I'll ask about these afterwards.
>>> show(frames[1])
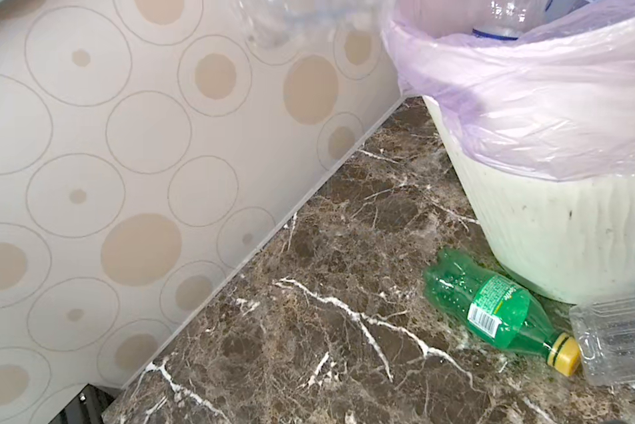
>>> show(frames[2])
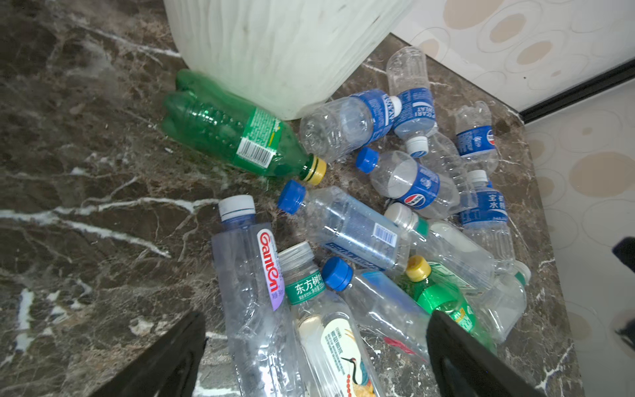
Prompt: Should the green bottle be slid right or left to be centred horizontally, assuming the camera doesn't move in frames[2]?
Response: Right.

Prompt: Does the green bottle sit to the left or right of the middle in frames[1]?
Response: Right.

